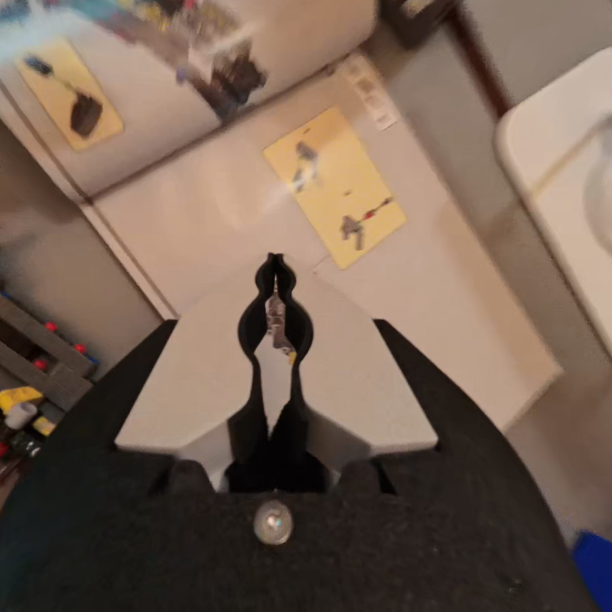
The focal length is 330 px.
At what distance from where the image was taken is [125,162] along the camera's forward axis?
145 mm

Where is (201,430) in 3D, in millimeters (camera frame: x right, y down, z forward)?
(-21, 24, 66)

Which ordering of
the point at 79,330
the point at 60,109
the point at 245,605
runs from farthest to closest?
the point at 79,330, the point at 60,109, the point at 245,605

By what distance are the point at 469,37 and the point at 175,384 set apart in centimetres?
30.3

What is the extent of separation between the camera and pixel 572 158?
0.868 feet

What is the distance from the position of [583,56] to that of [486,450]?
0.356m

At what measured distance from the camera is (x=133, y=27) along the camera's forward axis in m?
0.139

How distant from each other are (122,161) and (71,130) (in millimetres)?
22

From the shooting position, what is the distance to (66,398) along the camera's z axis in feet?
0.480

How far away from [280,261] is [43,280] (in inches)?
4.78

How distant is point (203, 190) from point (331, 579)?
173 millimetres

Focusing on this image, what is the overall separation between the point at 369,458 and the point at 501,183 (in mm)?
249

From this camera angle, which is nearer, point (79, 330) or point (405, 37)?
point (79, 330)

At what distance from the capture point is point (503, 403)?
0.789 feet

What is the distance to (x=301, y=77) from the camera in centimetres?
17.8

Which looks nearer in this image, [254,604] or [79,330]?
[254,604]

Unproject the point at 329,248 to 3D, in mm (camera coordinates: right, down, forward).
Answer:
(12, -35, 199)

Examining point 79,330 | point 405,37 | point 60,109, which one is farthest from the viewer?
point 405,37

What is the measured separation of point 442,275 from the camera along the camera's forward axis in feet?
0.740

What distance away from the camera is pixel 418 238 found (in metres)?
0.220

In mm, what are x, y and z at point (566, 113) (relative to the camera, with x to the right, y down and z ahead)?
(193, -146, 263)

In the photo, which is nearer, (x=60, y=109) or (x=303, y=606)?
(x=303, y=606)

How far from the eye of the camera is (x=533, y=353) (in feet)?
0.818
